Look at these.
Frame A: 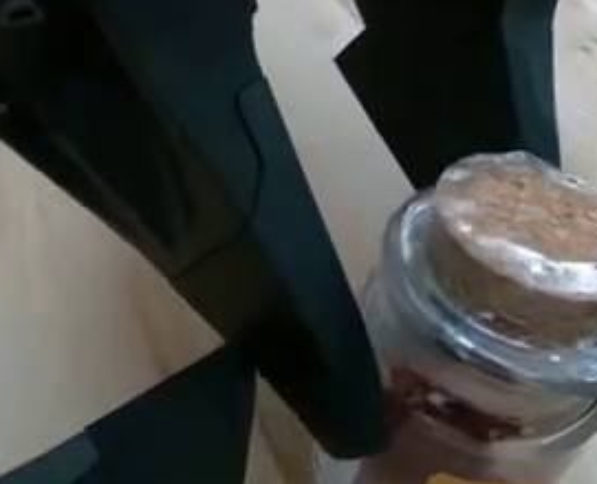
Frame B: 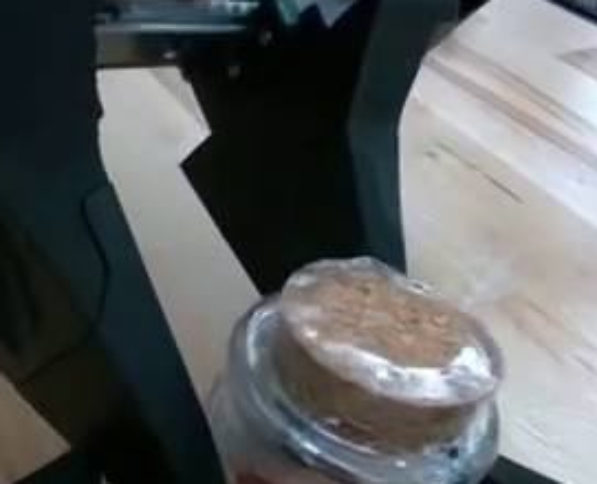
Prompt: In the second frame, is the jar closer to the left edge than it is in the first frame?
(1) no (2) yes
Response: 2

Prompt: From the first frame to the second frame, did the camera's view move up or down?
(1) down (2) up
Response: 2

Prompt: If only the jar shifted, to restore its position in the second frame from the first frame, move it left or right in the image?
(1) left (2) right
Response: 1

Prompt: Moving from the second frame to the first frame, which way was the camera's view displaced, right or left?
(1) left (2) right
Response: 1

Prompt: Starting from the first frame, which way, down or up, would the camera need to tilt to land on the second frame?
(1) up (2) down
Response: 1

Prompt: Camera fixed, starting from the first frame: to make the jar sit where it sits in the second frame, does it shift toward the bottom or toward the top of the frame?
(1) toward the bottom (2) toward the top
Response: 1

